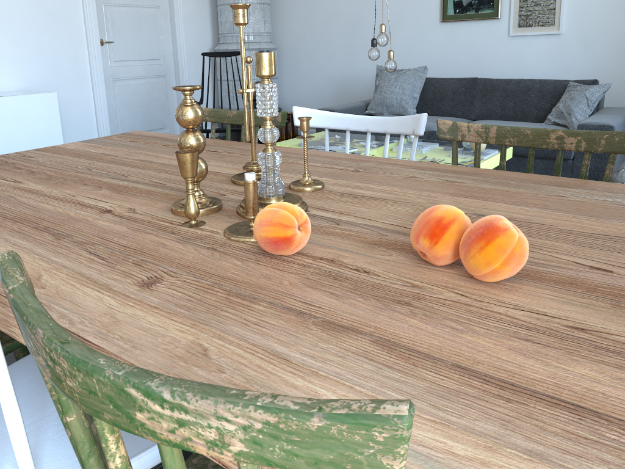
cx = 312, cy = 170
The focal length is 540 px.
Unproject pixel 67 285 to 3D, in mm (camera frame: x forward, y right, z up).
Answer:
(731, -333, -156)

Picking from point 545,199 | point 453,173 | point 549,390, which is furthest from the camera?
point 453,173

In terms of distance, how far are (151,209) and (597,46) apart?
173 inches

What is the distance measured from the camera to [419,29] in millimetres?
5292

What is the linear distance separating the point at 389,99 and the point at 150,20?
8.83 feet

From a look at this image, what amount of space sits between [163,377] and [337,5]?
18.9 ft

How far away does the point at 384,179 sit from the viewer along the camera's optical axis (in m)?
1.27

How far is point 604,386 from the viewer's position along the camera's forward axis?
49 cm

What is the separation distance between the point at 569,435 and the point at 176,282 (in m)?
0.50

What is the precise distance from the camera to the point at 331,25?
5882mm

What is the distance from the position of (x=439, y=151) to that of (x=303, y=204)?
9458 mm

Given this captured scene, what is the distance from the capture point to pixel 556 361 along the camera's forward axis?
532mm

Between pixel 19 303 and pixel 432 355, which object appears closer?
pixel 19 303

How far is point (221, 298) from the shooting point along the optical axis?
0.68 metres

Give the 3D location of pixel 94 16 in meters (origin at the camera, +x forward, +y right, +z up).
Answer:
(5.04, -2.04, 1.45)

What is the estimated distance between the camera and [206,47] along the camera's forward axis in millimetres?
6216

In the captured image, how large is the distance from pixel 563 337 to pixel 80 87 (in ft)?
17.0

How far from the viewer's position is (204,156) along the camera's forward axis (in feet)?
5.29

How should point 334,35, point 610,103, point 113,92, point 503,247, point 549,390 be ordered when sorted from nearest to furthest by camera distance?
point 549,390 → point 503,247 → point 610,103 → point 113,92 → point 334,35

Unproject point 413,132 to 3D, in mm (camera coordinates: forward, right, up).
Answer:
(1468, 276, 103)

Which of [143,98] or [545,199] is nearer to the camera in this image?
[545,199]

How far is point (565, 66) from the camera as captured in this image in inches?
180

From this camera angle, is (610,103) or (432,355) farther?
(610,103)
